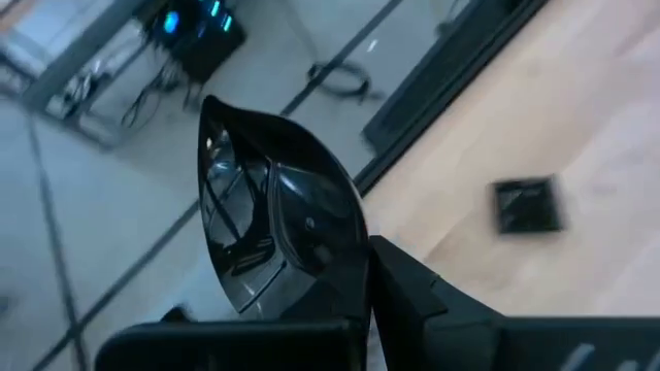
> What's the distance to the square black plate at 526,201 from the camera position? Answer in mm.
It's roughly 358 mm from the lens.
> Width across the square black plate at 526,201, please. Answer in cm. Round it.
About 6 cm, judging by the image.
